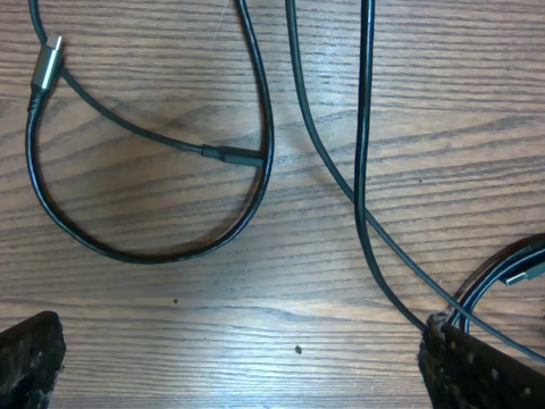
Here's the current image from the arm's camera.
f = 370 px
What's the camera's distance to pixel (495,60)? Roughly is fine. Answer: That's 9 inches.
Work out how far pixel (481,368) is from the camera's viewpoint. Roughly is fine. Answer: About 3 inches from the camera.
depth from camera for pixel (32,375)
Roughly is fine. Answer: That's 3 inches.
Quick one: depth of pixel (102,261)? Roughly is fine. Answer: 9 inches, roughly.
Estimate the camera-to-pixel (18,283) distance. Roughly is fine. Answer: About 9 inches.
